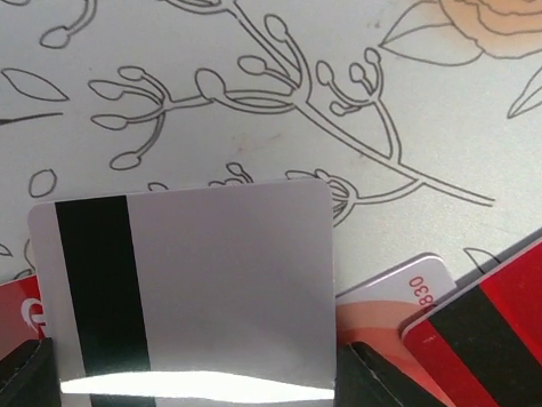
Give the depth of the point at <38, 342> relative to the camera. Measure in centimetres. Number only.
8.5
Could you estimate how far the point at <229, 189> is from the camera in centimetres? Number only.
8.6
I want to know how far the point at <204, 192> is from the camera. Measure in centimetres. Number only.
8.6
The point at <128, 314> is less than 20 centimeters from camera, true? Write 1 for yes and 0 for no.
1
